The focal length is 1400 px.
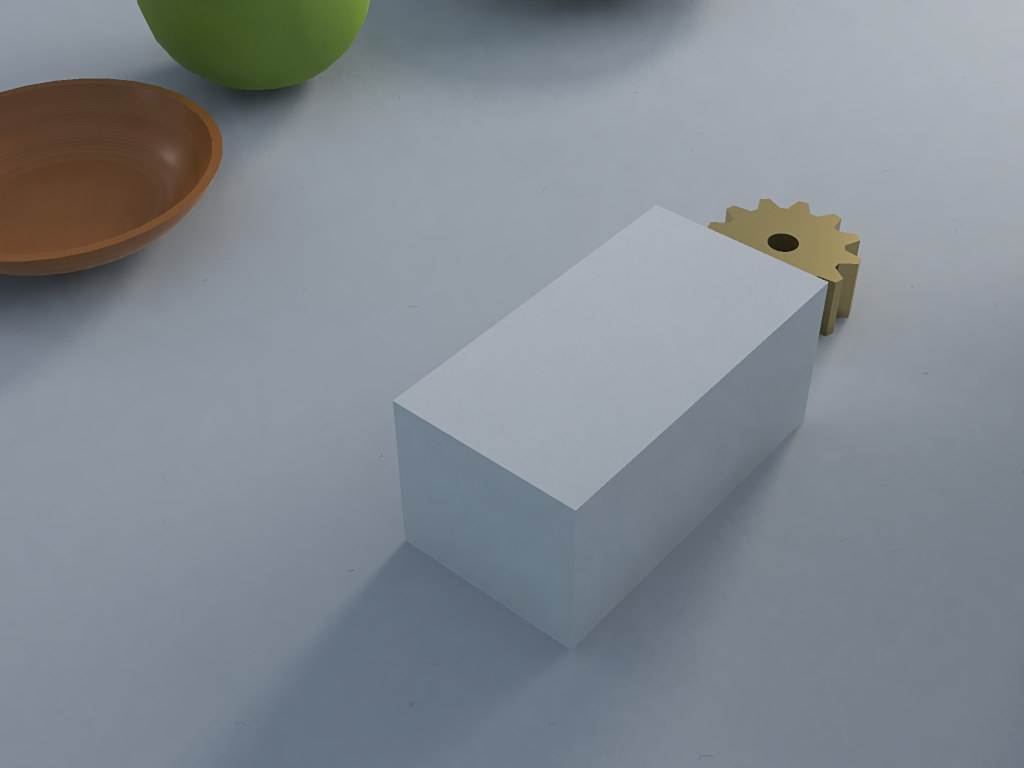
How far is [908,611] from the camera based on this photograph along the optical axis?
0.301 meters

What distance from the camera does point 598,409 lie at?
28.6 centimetres

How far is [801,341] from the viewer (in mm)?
320

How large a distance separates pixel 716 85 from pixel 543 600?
0.776ft

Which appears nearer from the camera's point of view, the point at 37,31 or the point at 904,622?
the point at 904,622

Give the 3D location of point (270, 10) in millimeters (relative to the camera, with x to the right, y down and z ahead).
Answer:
(-73, -113, 423)

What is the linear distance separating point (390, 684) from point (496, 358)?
71 millimetres

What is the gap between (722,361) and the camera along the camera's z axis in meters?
0.297

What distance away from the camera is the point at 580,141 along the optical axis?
0.442 meters

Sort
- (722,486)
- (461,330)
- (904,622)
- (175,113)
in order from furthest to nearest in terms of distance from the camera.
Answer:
(175,113) → (461,330) → (722,486) → (904,622)

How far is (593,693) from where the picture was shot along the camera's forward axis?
286 millimetres

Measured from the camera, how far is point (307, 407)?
351 millimetres

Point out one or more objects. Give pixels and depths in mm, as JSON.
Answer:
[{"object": "bowl", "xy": [97, 171], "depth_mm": 424}]

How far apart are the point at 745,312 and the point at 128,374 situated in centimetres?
15.9

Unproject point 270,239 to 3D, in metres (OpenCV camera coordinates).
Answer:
(-0.070, -0.042, 0.404)

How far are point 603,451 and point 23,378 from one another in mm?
166

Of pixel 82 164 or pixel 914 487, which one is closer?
pixel 914 487

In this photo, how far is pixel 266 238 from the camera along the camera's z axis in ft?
1.327
